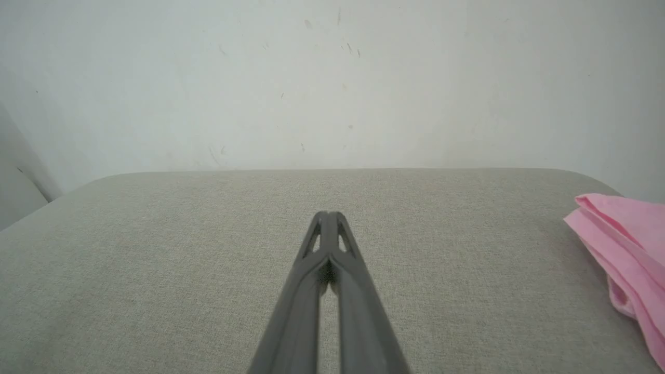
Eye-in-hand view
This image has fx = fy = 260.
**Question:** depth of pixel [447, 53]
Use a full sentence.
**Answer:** From where the picture was taken, pixel [447, 53] is about 48.6 centimetres away.

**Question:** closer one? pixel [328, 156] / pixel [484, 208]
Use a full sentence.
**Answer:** From the camera's viewpoint, the closer of pixel [328, 156] and pixel [484, 208] is pixel [484, 208].

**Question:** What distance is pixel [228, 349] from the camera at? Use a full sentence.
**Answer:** The camera is separated from pixel [228, 349] by 20.6 centimetres.

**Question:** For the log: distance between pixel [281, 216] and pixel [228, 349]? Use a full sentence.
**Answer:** The distance from pixel [281, 216] to pixel [228, 349] is 16.9 centimetres.

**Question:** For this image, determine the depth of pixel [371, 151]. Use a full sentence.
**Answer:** Seen from the camera, pixel [371, 151] lies at a depth of 62.2 centimetres.

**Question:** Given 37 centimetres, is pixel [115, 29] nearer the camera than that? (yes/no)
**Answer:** no

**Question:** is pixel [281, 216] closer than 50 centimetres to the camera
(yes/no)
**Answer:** yes

